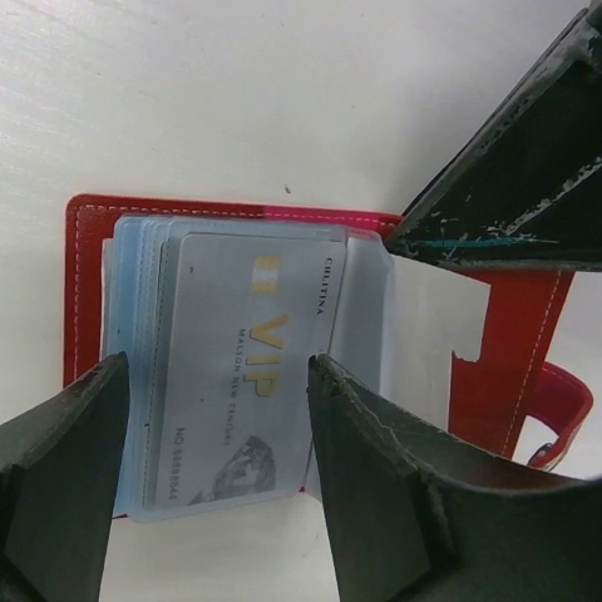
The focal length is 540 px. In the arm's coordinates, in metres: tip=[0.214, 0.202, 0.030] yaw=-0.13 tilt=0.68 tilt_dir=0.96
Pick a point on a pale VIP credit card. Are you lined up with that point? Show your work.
Pale VIP credit card: at (253, 291)
Going straight down, the gripper lands at: (211, 357)
Gap right in the picture ~ 0.013 m
Gap up in the picture ~ 0.019 m
Picture right, in the arm's axes = (cos(yaw), sin(yaw)) = (cos(-0.13), sin(-0.13)) = (0.992, -0.130)
Picture up, in the arm's axes = (-sin(yaw), cos(yaw)) = (0.130, 0.992)
Move = gap right * picture right + gap up * picture up = 0.013 * (0.992, -0.130) + 0.019 * (0.130, 0.992) = (0.015, 0.017) m
Target = tip + move = (0.214, 0.202) + (0.015, 0.017) = (0.229, 0.219) m
Distance to move = sqrt(0.015**2 + 0.017**2) = 0.023 m
Lined up (within 0.02 m)? 0.023 >= 0.02, so no
